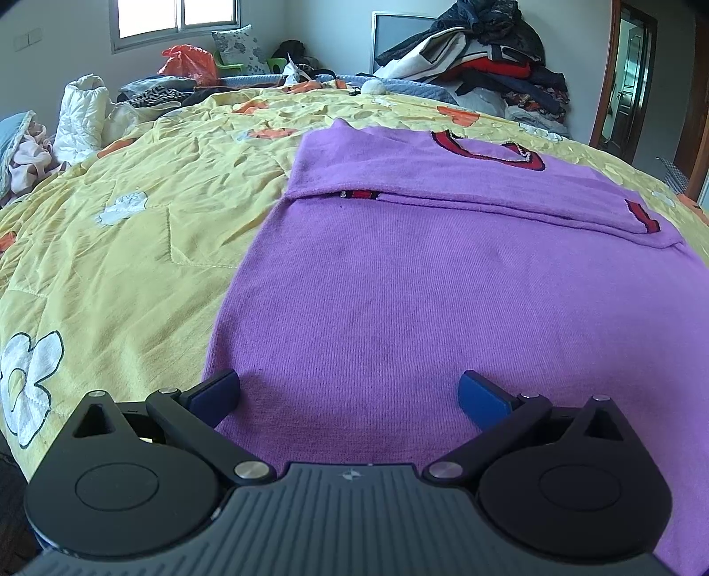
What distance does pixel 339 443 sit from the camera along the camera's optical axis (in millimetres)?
123

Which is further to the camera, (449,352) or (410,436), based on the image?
(449,352)

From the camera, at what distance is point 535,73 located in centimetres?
139.3

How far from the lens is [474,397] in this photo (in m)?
0.120

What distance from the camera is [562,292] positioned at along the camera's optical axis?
0.184 metres

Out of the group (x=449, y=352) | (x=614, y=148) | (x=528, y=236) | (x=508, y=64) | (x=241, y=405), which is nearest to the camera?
(x=241, y=405)

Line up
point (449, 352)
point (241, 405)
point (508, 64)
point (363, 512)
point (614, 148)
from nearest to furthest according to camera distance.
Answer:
point (363, 512), point (241, 405), point (449, 352), point (508, 64), point (614, 148)

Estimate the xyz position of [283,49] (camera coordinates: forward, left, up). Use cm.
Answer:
(221.7, 57.5, 212.3)

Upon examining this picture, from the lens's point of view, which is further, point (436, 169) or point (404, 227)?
point (436, 169)

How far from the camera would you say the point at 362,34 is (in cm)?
205.0

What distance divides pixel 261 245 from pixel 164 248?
79 mm

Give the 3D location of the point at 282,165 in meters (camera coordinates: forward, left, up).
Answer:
(0.326, 0.072, 0.139)

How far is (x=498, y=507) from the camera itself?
1.81 inches

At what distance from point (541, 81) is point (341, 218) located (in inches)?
80.78

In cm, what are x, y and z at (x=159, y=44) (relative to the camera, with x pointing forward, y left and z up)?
(142.0, 126.5, 166.7)

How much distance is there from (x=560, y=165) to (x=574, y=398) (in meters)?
0.404

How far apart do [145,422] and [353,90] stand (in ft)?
2.953

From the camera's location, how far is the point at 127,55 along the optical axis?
1.278 m

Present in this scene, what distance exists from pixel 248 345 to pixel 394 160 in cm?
24.7

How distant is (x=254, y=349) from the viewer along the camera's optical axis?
0.156 metres

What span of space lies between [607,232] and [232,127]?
0.515 metres

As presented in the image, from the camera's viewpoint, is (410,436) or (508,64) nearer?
(410,436)

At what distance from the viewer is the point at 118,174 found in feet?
1.121
